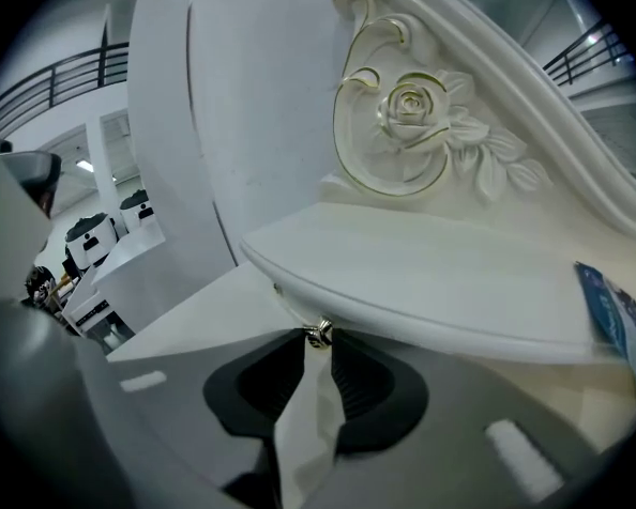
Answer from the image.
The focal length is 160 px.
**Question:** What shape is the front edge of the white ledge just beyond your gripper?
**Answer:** It is curved, bowing outward in a smooth, rounded arc.

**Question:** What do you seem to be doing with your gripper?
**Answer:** I seem to be holding or reaching for a small shiny metallic item at the edge of the white furniture, perhaps a drawer knob to pull.

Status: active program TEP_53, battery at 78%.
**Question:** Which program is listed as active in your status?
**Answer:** TEP_53

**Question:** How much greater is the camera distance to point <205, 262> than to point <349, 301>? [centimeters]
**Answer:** ~58.8 centimetres

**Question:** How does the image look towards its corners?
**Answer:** The corners are darkened and the view is bent, as with a wide fisheye lens.

